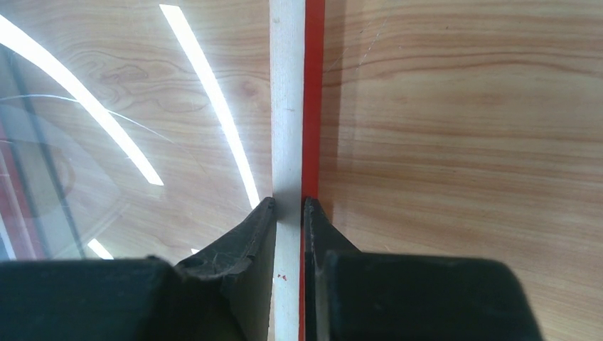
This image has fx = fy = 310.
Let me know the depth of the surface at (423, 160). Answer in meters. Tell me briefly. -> It's roughly 0.129 metres from the lens.
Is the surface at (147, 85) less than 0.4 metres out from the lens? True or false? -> True
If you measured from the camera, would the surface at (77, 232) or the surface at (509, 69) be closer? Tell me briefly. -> That would be the surface at (509, 69).
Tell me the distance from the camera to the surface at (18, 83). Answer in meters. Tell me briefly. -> Close to 0.276 metres.
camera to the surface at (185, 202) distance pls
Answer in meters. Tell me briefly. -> I'd say 0.214 metres.
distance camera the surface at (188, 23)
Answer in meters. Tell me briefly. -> Approximately 0.167 metres.
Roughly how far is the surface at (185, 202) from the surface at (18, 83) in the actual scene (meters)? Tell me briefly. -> Looks like 0.214 metres.
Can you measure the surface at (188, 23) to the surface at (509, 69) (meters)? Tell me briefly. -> 0.154 metres
